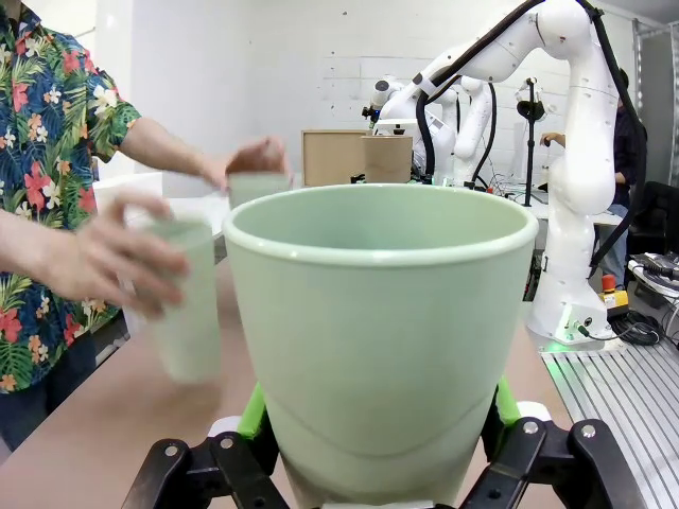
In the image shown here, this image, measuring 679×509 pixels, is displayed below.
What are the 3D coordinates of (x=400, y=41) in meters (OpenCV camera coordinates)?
(0.534, -1.966, 3.057)

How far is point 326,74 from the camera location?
3.233m

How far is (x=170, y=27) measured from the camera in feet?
6.015

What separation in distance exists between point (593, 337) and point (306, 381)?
0.800 m

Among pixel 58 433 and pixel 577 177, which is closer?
pixel 58 433

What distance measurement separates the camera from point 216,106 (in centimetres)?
258.8

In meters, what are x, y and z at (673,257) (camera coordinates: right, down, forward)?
(1.045, -0.011, 0.889)

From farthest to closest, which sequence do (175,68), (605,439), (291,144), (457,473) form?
(291,144)
(175,68)
(457,473)
(605,439)

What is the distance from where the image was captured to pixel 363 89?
10.695 ft

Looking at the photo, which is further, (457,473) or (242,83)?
(242,83)

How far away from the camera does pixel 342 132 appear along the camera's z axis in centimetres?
222.0

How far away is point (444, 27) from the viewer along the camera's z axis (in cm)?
294.8

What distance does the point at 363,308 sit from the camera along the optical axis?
0.070 m

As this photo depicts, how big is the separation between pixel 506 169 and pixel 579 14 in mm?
2742

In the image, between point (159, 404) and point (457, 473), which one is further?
point (159, 404)

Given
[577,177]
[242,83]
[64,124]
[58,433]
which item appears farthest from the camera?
[242,83]

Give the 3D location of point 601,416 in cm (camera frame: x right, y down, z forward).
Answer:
(44.9, 26.9, 52.1)

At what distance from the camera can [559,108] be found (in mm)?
2901

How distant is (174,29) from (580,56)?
2221mm

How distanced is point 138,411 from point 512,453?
42.2 centimetres

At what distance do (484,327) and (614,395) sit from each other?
0.727m

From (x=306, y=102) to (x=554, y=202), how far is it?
302.6 centimetres

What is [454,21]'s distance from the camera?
2912 mm
